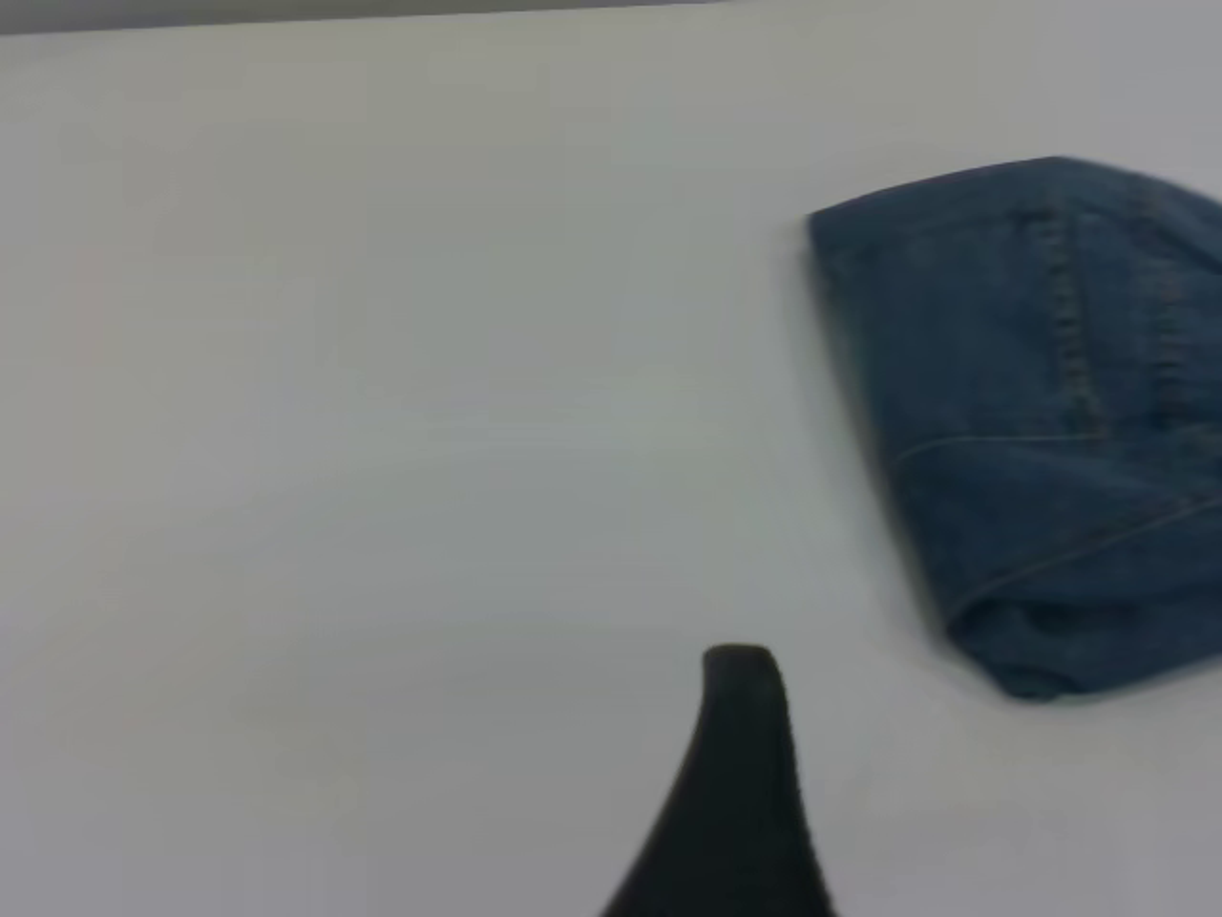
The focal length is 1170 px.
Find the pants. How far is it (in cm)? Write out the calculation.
Pixel: (1051, 404)
Edge pixels: (1004, 165), (1092, 693)
Apparent span = sqrt((1092 - 1004)^2 + (693 - 165)^2) = 535 px
Real span ≈ 25.8 cm
Depth = focal length * real span / apparent span = 1170 * 25.8 / 535 = 56.4 cm
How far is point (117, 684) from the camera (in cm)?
48.6
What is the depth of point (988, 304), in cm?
55.3
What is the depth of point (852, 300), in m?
0.574
